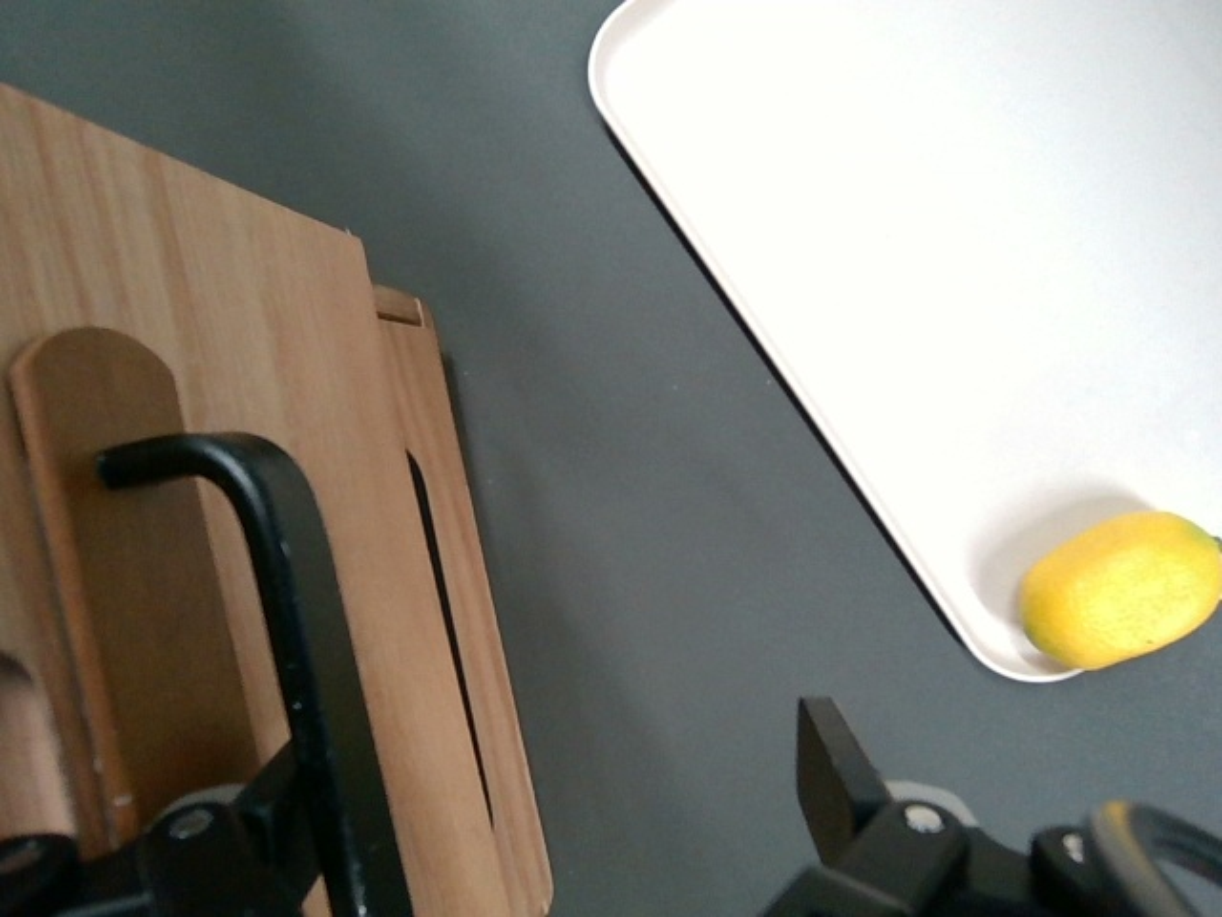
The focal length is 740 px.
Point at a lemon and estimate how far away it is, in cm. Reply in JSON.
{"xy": [1131, 583], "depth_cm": 29.5}
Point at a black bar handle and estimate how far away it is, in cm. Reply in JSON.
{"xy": [264, 486], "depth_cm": 11.6}
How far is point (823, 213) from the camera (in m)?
0.352
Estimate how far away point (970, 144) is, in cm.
33.5
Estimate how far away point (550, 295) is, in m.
0.388
